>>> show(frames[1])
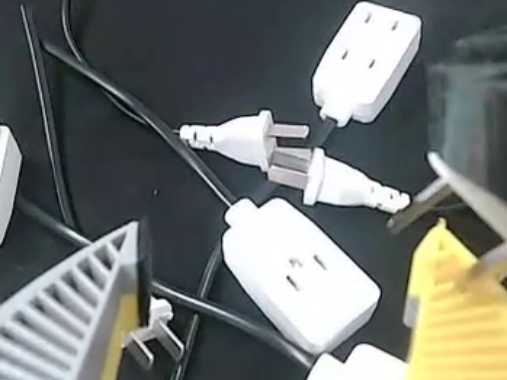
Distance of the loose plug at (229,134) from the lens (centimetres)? I'd say 27.7 centimeters.
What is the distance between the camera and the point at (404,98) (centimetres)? Estimated at 29.9 centimeters.
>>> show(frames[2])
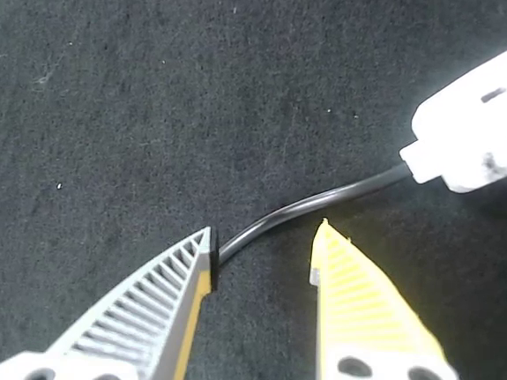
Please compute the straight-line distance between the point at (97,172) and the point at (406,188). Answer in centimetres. Estimated: 9.6 centimeters.
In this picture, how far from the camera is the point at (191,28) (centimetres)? Approximately 12.7 centimeters.
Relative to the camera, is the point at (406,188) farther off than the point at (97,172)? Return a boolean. False
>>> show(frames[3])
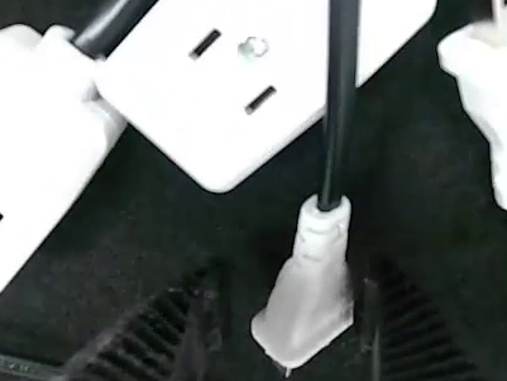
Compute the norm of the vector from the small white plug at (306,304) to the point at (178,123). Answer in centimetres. It comes to 4.8 centimeters.
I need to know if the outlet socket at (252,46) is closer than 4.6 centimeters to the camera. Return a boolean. False
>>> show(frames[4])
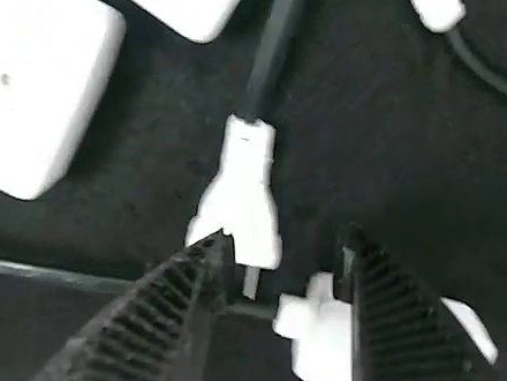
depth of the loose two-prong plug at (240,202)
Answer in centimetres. 14.2 centimeters, roughly.
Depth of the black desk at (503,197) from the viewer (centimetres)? About 14.3 centimeters.
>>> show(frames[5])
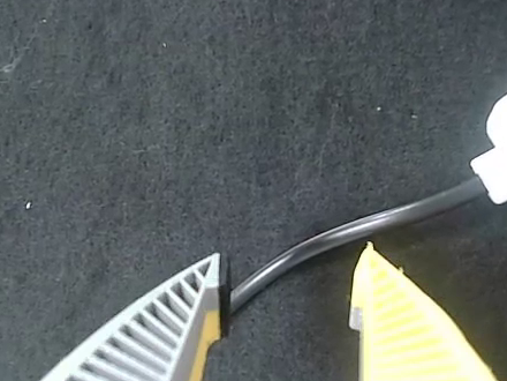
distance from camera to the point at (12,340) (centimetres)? The point at (12,340) sits about 13.7 centimeters away.
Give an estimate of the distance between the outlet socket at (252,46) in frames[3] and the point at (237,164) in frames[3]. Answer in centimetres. They're about 2.1 centimeters apart.
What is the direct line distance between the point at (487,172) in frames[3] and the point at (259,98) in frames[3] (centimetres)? Straight line: 5.3 centimeters.
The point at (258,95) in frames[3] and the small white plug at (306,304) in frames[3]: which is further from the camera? The small white plug at (306,304) in frames[3] is further.
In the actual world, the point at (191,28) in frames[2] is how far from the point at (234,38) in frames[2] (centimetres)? 1.6 centimeters
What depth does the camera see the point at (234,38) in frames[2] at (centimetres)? Roughly 12.2 centimeters from the viewpoint.
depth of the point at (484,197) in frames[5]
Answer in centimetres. Looks like 10.2 centimeters.
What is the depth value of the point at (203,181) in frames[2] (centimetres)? I'd say 12.1 centimeters.
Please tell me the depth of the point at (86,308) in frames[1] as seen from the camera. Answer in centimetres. Maybe 10.1 centimeters.
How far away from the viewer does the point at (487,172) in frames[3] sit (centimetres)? The depth is 11.6 centimeters.
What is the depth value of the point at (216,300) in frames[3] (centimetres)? It's roughly 11.9 centimeters from the lens.
